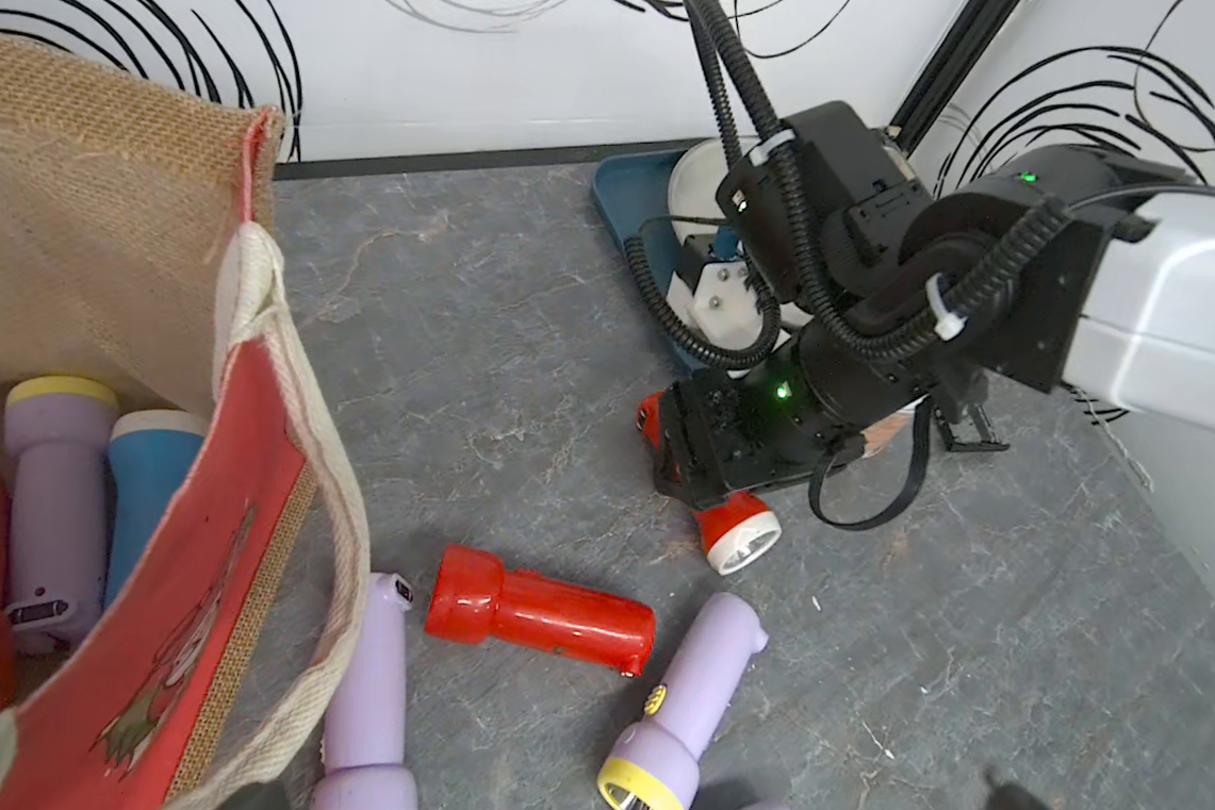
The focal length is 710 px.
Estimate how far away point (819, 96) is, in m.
0.719
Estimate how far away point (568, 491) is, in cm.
45.2
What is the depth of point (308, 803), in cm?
33.4
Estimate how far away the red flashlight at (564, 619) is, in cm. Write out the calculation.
Real span ≈ 11.8 cm
Edge pixels: (436, 588), (653, 642)
Span in pixels = √((653 - 436)² + (642 - 588)²) = 224 px
Depth = focal length · real span / span in pixels = 710 · 11.8 / 224 = 37.4 cm
